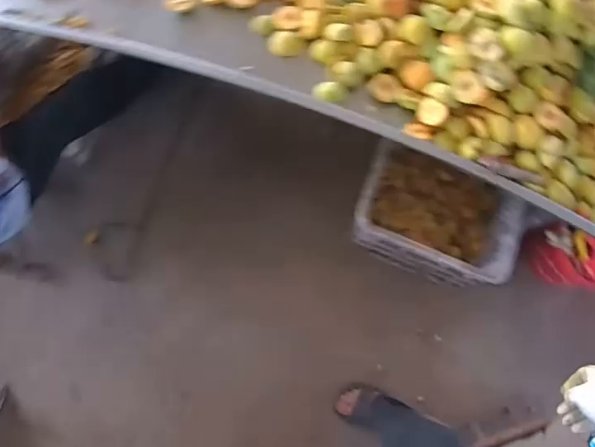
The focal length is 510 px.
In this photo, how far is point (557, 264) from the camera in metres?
1.114

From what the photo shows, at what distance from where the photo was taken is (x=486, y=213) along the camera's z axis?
124.2cm

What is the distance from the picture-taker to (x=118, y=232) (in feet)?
4.155

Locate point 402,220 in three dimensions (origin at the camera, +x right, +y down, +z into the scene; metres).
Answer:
(0.251, -0.010, 1.198)

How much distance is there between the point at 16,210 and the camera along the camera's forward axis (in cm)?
99.2

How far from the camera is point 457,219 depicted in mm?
1195

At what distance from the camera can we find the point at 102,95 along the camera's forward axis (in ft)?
3.806

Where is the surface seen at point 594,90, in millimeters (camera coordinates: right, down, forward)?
(608, -284, 881)

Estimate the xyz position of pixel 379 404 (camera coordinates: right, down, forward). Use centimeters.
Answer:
(18.9, 40.0, 107.8)

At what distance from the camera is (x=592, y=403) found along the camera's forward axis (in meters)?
0.506

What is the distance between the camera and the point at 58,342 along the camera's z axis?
1.158 m

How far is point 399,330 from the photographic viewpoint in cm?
122.8
